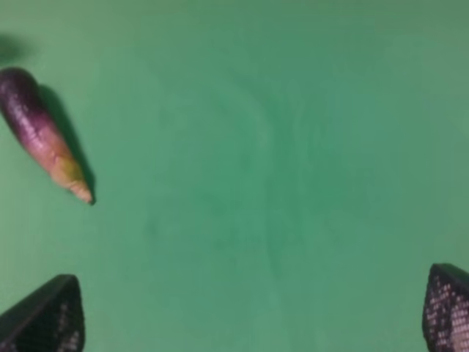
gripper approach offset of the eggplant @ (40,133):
29 centimetres
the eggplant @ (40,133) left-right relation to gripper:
Left
